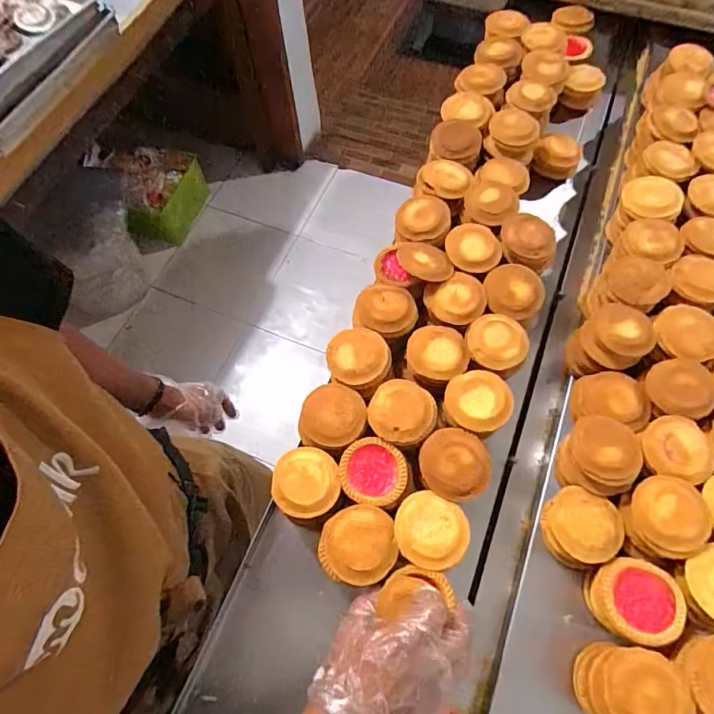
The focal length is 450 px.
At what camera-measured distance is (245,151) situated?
172.1cm

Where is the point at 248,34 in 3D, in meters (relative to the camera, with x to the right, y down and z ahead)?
(-0.326, -0.972, 1.373)

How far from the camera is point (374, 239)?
1629mm

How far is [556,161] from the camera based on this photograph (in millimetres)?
679

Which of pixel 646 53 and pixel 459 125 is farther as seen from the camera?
pixel 646 53

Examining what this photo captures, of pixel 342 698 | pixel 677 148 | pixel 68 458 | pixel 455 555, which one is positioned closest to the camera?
pixel 68 458

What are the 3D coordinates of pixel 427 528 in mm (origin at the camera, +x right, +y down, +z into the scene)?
(69, 169, 448)

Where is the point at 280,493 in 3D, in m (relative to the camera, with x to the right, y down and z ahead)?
(-0.077, 0.139, 0.461)

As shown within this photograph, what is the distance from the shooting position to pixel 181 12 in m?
1.32

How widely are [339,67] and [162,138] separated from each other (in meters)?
0.99

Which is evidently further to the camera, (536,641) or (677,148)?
(677,148)

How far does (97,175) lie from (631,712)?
65.77 inches

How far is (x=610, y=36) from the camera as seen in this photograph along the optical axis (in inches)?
32.82

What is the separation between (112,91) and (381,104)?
48.41 inches

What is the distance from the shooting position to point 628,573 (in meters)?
0.45

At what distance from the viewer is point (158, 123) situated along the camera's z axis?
1.64 metres

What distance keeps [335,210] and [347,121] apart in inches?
34.88

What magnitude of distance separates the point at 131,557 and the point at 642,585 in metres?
0.46

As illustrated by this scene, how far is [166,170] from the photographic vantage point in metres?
1.54

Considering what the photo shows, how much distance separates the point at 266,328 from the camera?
1.55m

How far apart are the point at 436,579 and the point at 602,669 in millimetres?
166

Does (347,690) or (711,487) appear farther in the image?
(711,487)

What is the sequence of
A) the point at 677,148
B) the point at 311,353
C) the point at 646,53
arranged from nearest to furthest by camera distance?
1. the point at 677,148
2. the point at 646,53
3. the point at 311,353
